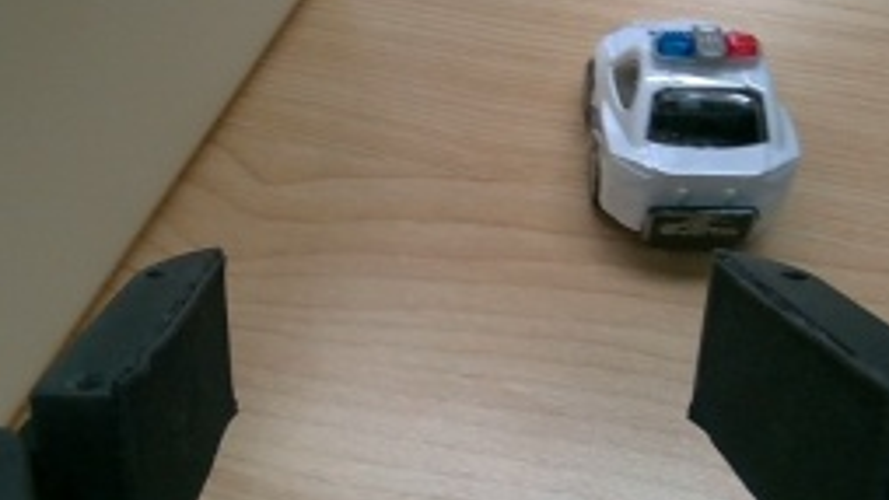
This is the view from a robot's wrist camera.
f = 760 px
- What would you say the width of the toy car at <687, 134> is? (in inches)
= 1.6
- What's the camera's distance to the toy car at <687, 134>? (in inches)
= 6.2
